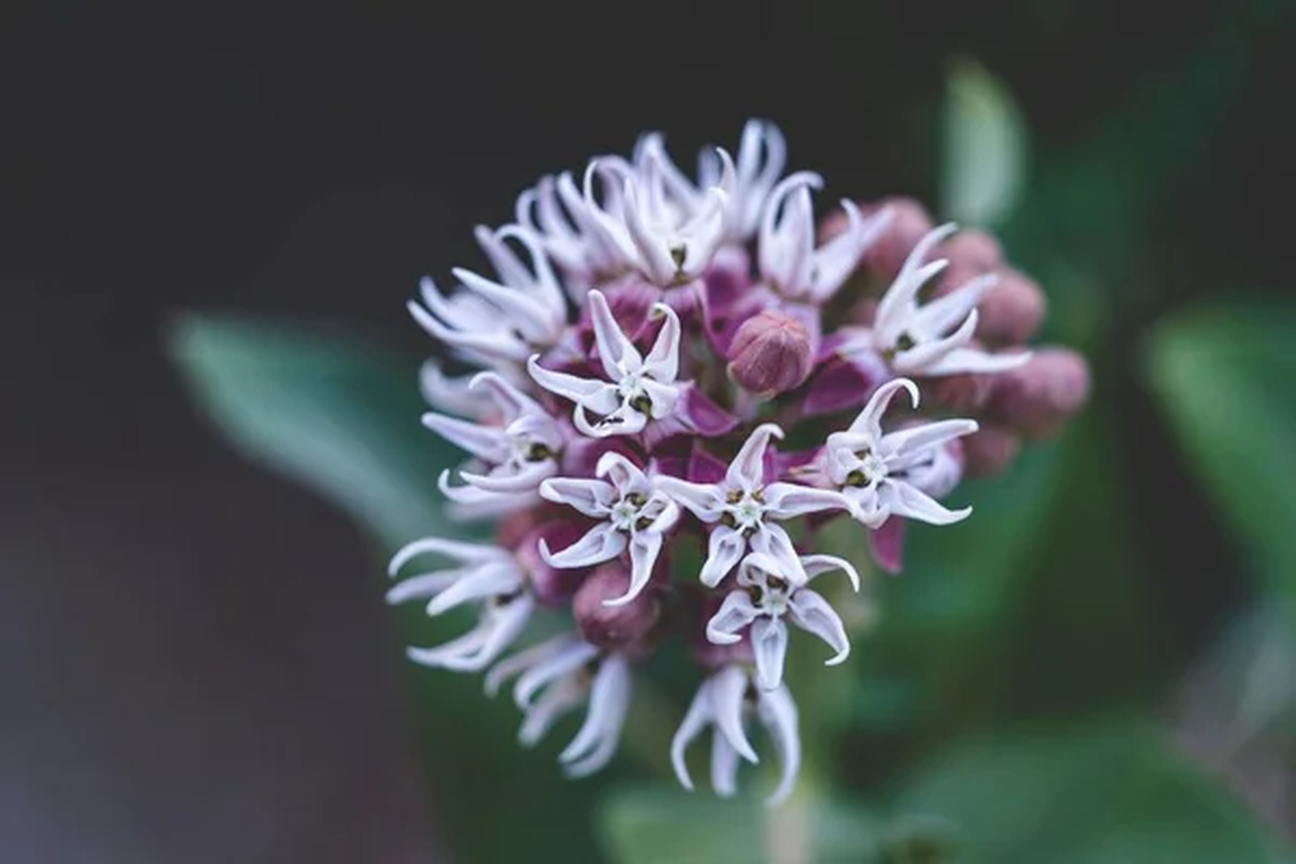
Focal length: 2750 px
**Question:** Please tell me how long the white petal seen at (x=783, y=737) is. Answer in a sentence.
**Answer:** In real life, the white petal seen at (x=783, y=737) is about 0.4 inches long.

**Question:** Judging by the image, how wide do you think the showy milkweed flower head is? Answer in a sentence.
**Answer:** Measured across, the showy milkweed flower head comes to 2.6 inches.

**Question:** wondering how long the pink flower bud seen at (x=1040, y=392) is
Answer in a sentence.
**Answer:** Lengthwise, the pink flower bud seen at (x=1040, y=392) comes in at around 0.4 inches.

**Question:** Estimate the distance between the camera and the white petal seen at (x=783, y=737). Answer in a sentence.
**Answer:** The white petal seen at (x=783, y=737) appears at a camera distance of 10.2 inches.

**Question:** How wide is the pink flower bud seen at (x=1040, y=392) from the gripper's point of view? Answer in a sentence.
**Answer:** The pink flower bud seen at (x=1040, y=392) is roughly 0.3 inches across.

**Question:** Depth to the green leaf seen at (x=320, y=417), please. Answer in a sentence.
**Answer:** In camera coordinates, the green leaf seen at (x=320, y=417) has a depth of 13.5 inches.

